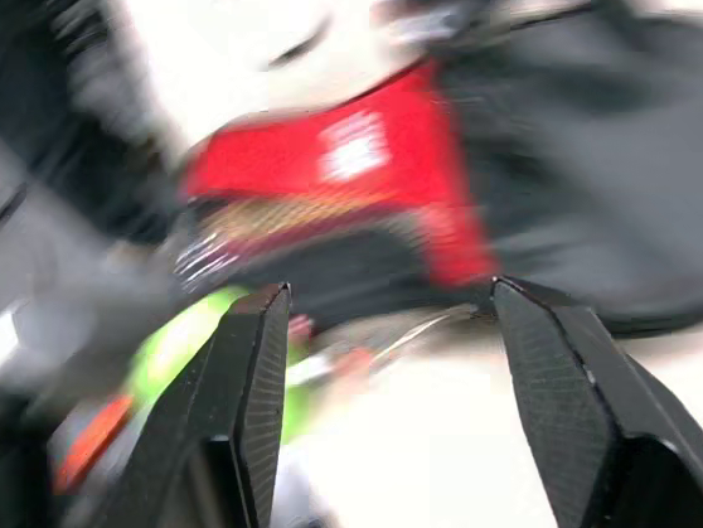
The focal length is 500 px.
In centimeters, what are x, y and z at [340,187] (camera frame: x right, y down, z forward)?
(-0.5, -3.9, 24.9)

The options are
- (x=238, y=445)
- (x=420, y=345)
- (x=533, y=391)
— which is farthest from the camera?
(x=420, y=345)

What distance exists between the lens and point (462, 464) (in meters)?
0.200

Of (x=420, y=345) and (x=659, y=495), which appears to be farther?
(x=420, y=345)

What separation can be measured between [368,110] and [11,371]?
319mm

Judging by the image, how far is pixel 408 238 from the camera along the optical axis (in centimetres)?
23.1

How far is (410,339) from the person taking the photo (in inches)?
8.78

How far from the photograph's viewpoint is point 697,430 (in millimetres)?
63

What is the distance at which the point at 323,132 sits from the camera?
265 mm

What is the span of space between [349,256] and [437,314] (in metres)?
0.048

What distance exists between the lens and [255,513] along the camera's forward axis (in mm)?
68

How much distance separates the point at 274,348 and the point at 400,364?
14.5 centimetres

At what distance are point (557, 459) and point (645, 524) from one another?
1.5 centimetres

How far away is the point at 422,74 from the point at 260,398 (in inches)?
9.35

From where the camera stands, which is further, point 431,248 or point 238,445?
point 431,248

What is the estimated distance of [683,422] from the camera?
0.207 ft

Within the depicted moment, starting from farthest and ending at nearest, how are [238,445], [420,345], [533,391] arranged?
[420,345]
[533,391]
[238,445]

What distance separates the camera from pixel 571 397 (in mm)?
71

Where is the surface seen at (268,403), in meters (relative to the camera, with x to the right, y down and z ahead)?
(-0.013, 0.021, 0.076)

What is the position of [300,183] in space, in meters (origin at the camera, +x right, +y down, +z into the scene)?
(-0.026, -0.042, 0.255)

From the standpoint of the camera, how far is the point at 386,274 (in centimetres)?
22.6

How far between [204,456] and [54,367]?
1.186ft

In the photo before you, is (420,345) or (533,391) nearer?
(533,391)
